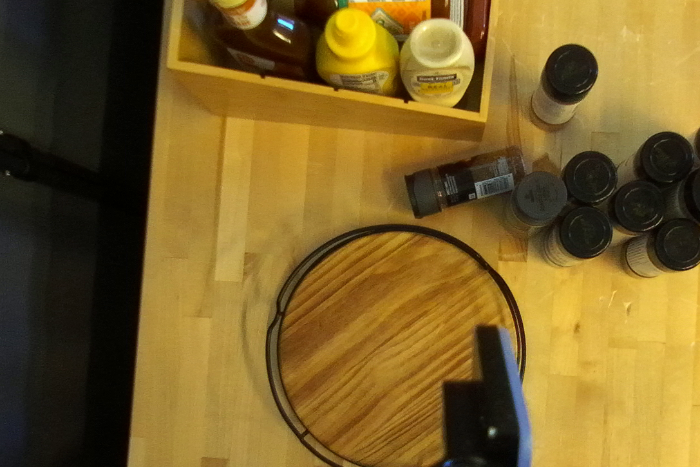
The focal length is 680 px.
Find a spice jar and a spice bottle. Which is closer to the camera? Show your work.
Spice jar: pixel (664, 251), depth ≈ 56.4 cm
Spice bottle: pixel (480, 176), depth ≈ 63.2 cm
Compare the depths: 56.4 < 63.2
Answer: spice jar
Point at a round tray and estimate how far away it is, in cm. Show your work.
Position in the image: (386, 297)
Edges: (297, 435), (476, 252)
Span in pixels = √((476 - 297)² + (435 - 252)²) = 256 px
Physical span ≈ 24.5 cm
Depth = focal length × physical span / span in pixels = 680 × 24.5 / 256 = 65.1 cm
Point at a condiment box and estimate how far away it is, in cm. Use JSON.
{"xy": [239, 95], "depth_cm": 60.6}
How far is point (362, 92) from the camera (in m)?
0.60
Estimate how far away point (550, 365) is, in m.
0.67
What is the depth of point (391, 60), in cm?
56.8
